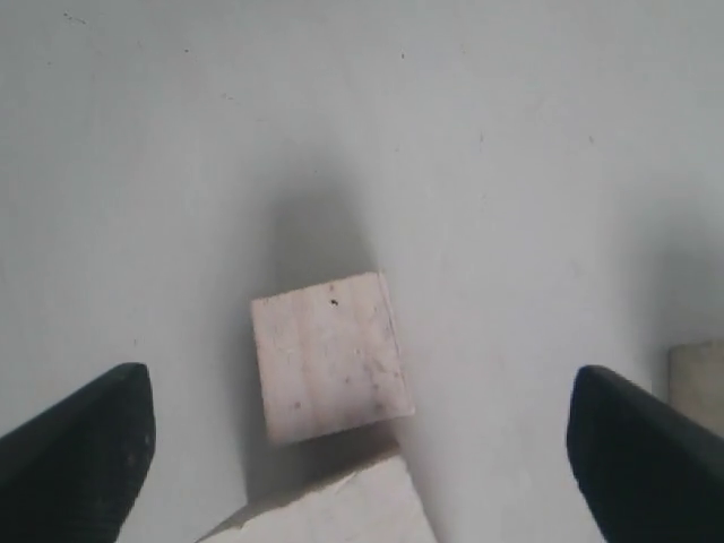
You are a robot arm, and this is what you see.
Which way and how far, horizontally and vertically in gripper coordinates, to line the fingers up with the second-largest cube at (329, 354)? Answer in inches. Move 0.4 in to the left and 1.9 in down.
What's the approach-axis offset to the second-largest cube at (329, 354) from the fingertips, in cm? Approximately 10.0 cm.
